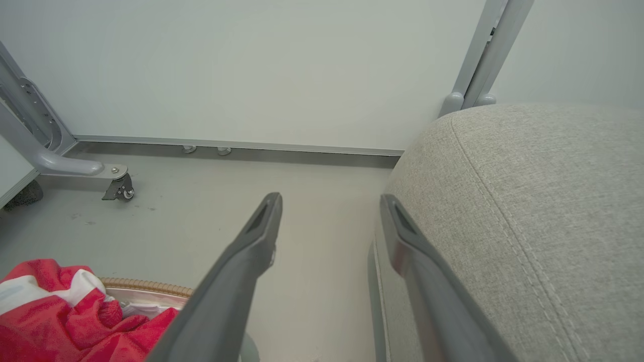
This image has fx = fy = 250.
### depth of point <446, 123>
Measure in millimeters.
270 millimeters.

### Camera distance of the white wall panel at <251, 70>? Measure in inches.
20 inches.

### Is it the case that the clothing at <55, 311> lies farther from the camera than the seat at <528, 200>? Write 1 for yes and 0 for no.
1

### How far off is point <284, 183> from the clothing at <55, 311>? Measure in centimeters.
46 centimeters.

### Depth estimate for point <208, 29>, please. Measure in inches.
18 inches.

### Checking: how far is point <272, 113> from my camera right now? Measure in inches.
22 inches.

